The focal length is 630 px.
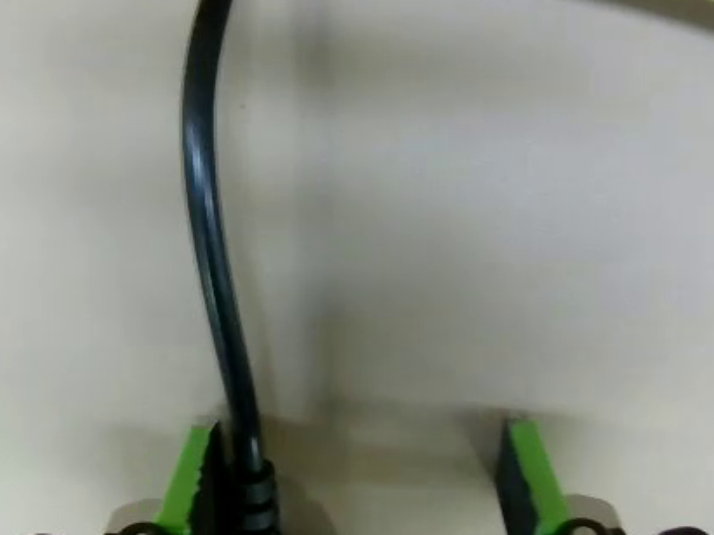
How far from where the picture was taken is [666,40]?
12.9 centimetres

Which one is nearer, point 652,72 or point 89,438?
point 652,72

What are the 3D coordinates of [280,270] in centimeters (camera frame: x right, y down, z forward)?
(-1.7, 0.1, 14.2)

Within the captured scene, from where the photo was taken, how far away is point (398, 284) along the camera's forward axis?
0.468 feet

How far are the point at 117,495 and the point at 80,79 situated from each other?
0.361 feet

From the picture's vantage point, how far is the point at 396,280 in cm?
14.2

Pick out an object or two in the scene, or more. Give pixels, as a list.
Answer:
- cable (214, 193)

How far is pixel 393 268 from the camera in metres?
0.142

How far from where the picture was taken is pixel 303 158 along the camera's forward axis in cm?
13.7

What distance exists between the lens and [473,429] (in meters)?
0.150

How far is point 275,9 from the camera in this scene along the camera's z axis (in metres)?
0.130

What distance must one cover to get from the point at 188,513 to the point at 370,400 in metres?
0.055

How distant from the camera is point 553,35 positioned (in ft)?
0.425

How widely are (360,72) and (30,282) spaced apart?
9.6cm

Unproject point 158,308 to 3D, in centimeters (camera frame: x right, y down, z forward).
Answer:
(-4.7, 1.0, 14.5)

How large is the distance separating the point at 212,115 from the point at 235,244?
0.102 feet

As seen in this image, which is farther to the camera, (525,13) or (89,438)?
(89,438)
